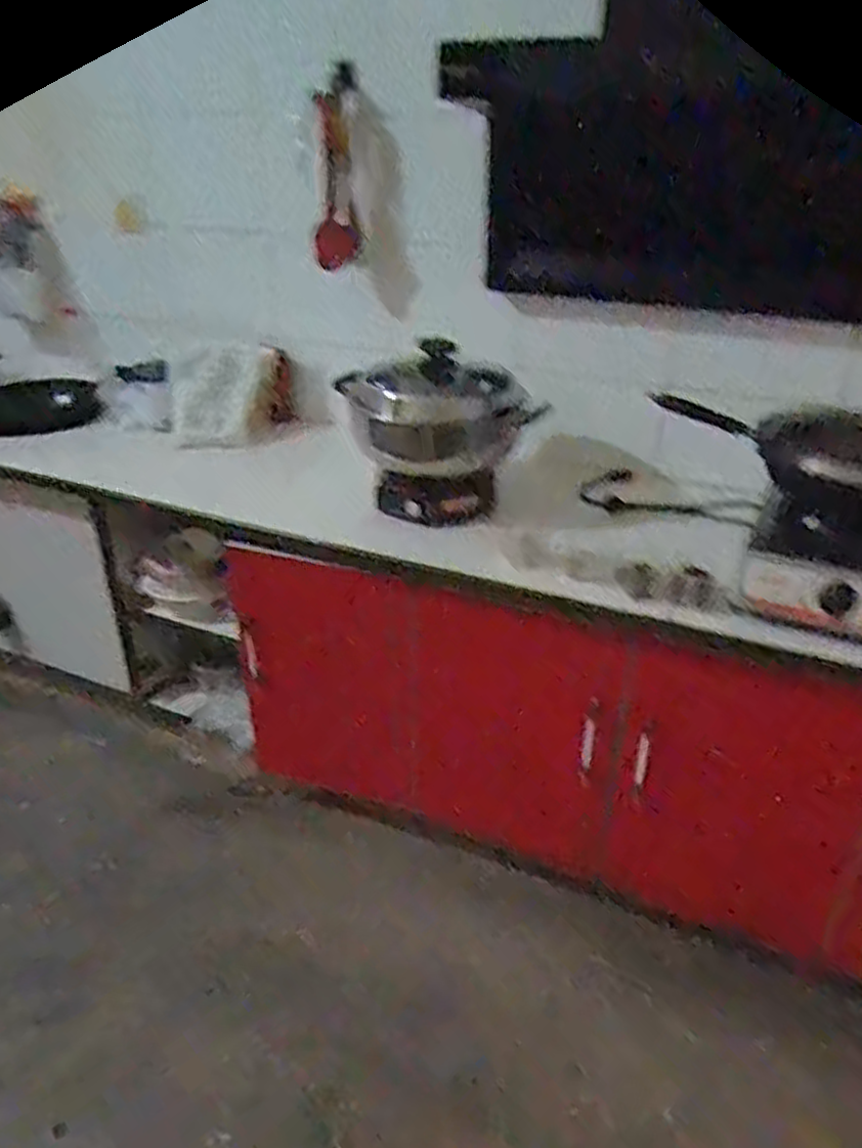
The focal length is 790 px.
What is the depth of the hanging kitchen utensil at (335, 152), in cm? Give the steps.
Edges: (338, 62), (337, 271)
Real size ≈ 39.5 cm
Size in pixels = √((338 − 337)² + (271 − 62)²) = 209 px
Depth = focal length × real size ÷ size in pixels = 790 × 39.5 ÷ 209 = 149.3 cm
